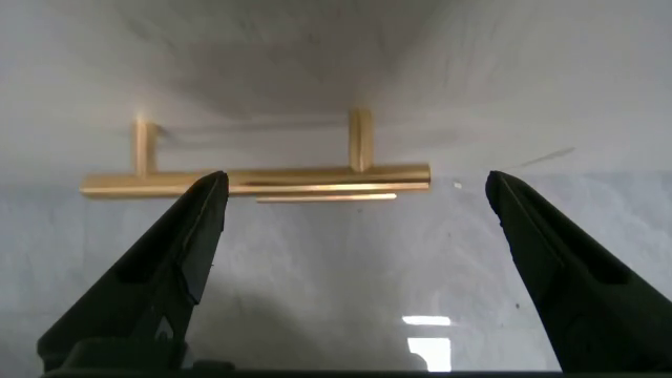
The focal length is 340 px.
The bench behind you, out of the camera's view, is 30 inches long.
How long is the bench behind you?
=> The bench is 30 inches long.
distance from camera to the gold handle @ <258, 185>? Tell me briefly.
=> It's 13.4 centimeters away.
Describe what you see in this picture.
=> Two black gripper fingers reach in from the lower left and right towards a gold bar handle on two posts, against a smooth, pale grey surface with bright reflections.
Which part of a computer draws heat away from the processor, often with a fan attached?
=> The heat sink
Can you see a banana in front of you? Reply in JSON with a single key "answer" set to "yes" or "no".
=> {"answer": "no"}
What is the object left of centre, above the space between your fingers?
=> A gold bar handle
